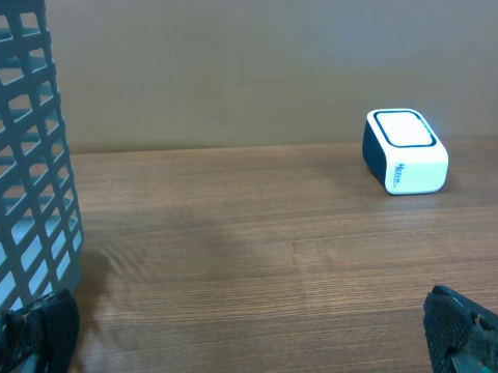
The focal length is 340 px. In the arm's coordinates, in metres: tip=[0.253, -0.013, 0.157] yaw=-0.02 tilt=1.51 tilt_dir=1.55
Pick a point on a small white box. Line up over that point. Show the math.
Small white box: at (405, 154)
Spot straight below the gripper: below the picture
Error right in the picture ≈ 0.201 m
Error up in the picture ≈ 0.347 m
Picture right, in the arm's axes = (cos(yaw), sin(yaw)) = (cos(-0.02), sin(-0.02)) = (1.000, -0.020)
Picture up, in the arm's axes = (-sin(yaw), cos(yaw)) = (0.020, 1.000)
Move = error right × picture right + error up × picture up = 0.201 × (1.000, -0.020) + 0.347 × (0.020, 1.000) = (0.208, 0.343) m
Goal = tip + move = (0.253, -0.013) + (0.208, 0.343) = (0.461, 0.330) m
Distance to move = √(0.208² + 0.343²) = 0.401 m
Already lined up (within 0.02 m)? 0.401 ≥ 0.02, so no
